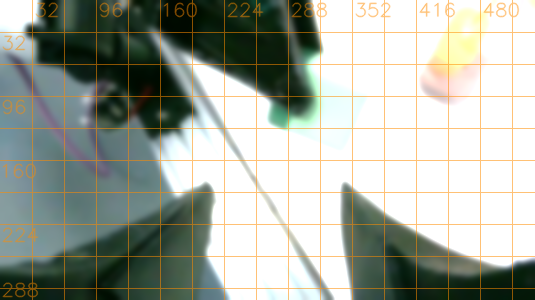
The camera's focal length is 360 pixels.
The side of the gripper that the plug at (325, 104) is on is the right.
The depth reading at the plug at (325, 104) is 6.8 inches.
